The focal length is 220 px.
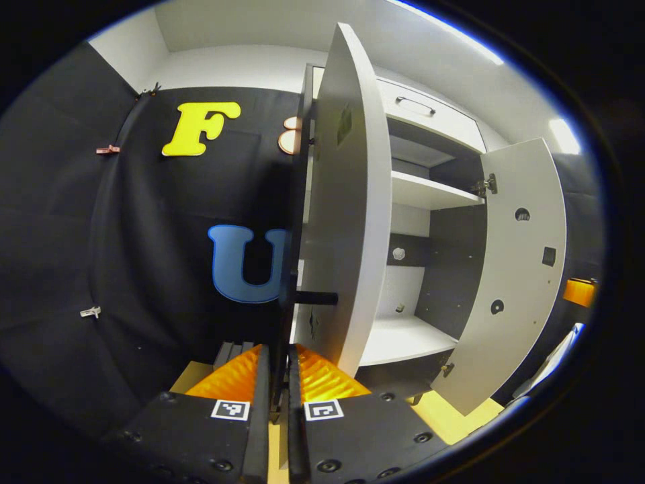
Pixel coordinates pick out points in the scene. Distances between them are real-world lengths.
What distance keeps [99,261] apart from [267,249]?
0.67 meters

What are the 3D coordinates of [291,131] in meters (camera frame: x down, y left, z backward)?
(-0.480, 0.095, -0.717)

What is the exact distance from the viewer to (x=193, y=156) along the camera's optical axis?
2.013ft

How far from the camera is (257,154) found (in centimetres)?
69.0

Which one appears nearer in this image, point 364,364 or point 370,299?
point 370,299

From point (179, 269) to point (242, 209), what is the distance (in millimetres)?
330

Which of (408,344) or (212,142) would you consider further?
(212,142)

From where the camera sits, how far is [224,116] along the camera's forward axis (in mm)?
644

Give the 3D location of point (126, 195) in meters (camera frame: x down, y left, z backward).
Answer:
(-0.201, 0.686, -0.515)

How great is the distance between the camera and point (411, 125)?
1.355 feet

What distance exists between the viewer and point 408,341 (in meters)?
0.53

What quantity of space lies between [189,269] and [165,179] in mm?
385

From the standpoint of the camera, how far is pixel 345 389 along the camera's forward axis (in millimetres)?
75

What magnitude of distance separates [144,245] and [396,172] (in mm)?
799

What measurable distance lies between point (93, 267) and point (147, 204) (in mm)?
369

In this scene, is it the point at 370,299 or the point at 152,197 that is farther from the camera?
the point at 152,197

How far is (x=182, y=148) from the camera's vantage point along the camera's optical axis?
59.3 centimetres

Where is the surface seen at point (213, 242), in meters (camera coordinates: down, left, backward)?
(0.000, 0.364, -0.654)

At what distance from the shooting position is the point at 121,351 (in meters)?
0.49

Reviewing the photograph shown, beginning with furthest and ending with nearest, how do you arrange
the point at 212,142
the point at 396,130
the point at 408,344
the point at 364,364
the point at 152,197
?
the point at 212,142 → the point at 152,197 → the point at 408,344 → the point at 396,130 → the point at 364,364

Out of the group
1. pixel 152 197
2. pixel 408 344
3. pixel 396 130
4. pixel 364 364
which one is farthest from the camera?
pixel 152 197

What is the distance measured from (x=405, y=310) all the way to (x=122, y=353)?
4.000 ft

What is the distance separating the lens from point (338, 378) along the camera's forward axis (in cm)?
8.5
